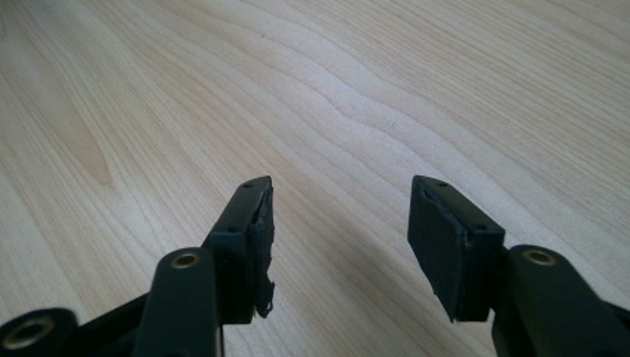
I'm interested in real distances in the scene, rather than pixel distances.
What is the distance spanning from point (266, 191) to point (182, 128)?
0.10m

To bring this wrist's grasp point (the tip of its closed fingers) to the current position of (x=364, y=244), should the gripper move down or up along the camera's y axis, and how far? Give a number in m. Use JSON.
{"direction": "down", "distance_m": 0.022}

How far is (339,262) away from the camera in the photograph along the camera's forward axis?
0.14 metres

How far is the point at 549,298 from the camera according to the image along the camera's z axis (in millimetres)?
55

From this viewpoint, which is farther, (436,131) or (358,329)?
(436,131)

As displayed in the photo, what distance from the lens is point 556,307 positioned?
0.176 ft

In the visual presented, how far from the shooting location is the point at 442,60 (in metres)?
0.16

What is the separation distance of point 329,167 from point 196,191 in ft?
0.21

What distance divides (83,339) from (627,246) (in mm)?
177

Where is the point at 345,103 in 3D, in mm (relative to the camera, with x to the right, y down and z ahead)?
(15, -37, 161)

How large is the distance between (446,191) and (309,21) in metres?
0.14

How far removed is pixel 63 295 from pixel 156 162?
0.07m

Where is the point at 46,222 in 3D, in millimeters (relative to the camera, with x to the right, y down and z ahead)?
(-132, 22, 158)

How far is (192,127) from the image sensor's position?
166 millimetres

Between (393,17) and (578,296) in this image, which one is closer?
(578,296)

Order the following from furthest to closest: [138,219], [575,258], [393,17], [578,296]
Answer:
[393,17], [138,219], [575,258], [578,296]

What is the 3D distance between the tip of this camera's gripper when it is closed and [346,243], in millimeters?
34

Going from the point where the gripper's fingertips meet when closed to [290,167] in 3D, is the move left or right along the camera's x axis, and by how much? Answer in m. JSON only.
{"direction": "left", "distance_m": 0.020}

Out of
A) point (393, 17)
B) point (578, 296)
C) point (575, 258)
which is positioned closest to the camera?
point (578, 296)

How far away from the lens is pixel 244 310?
73mm

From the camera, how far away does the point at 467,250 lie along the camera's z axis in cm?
6.9

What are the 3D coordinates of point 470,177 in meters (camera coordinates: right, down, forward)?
(0.068, 0.000, 0.141)

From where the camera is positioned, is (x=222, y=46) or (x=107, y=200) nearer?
(x=107, y=200)

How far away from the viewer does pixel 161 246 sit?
14.6 cm

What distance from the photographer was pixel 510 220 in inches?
5.26

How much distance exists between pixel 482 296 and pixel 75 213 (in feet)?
0.58

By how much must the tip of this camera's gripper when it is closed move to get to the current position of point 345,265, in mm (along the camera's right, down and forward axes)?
(4, 30, 23)
